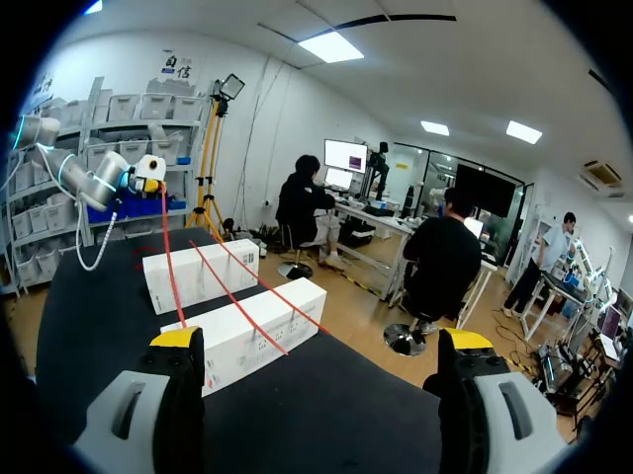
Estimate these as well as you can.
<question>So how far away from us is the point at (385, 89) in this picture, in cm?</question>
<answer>260.9cm</answer>
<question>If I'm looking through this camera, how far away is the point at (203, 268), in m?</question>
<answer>0.386m</answer>
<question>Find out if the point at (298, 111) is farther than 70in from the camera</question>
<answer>Yes</answer>
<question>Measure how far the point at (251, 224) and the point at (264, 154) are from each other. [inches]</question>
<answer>40.8in</answer>
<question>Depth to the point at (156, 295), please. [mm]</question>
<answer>312mm</answer>
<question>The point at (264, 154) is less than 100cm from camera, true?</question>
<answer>No</answer>
